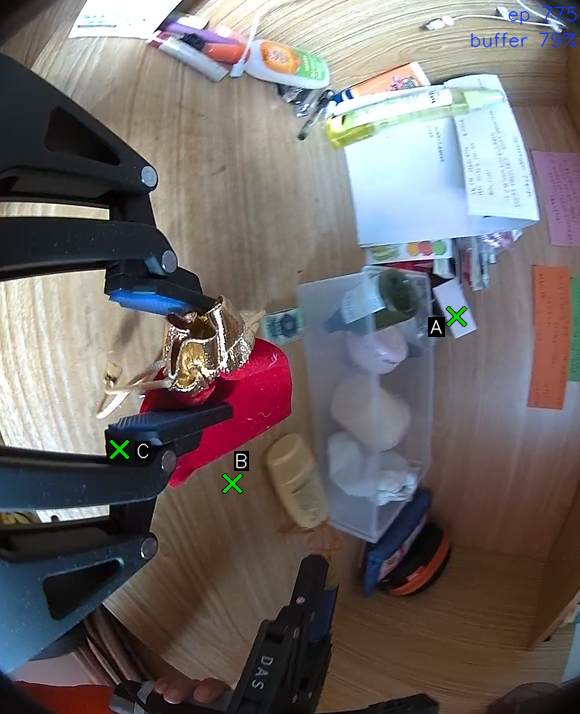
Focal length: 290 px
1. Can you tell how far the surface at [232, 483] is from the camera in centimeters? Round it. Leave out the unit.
21
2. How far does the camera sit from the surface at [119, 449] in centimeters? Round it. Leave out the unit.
7
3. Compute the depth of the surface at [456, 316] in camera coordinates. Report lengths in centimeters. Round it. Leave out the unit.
32
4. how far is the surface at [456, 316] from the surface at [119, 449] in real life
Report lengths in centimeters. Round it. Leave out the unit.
37
